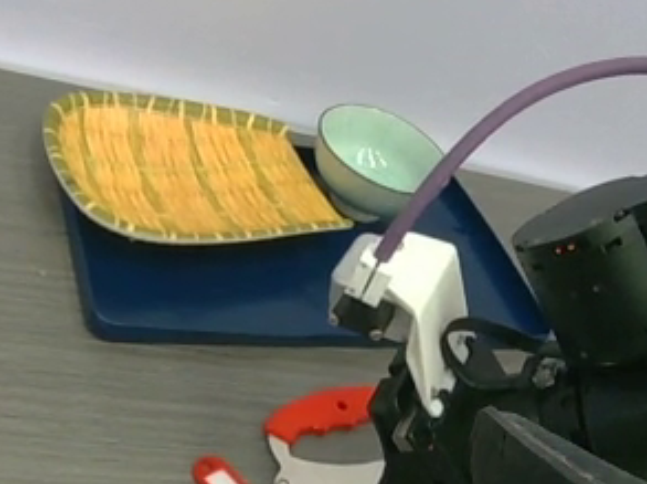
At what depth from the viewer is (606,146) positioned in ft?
2.97

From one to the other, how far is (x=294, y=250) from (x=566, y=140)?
0.38 meters

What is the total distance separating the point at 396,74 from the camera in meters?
0.80

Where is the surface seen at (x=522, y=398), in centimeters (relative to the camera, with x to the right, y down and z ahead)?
(8.4, 6.7, 37.2)

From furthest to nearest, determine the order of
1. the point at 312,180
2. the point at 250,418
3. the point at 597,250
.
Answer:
the point at 312,180, the point at 250,418, the point at 597,250

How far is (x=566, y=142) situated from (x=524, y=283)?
0.790 ft

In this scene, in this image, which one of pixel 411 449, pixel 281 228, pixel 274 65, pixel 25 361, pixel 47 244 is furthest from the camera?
pixel 274 65

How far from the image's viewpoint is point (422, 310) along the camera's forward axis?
1.207 feet

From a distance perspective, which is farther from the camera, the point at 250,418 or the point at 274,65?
the point at 274,65

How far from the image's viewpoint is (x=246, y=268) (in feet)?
1.97

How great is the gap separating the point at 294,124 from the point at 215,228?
9.42 inches

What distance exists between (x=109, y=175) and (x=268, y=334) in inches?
6.57

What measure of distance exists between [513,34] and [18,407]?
552 millimetres

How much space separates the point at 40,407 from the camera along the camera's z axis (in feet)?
1.48

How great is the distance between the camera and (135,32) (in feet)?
2.36

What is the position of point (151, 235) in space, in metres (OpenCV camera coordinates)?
(-0.107, -0.004, 0.533)

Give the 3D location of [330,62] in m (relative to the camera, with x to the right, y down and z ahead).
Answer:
(0.004, -0.155, 0.777)

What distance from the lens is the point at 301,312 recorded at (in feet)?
1.93

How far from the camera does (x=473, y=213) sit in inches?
29.91

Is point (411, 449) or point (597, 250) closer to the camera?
point (597, 250)

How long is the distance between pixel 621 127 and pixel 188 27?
441mm

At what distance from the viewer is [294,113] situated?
803 millimetres
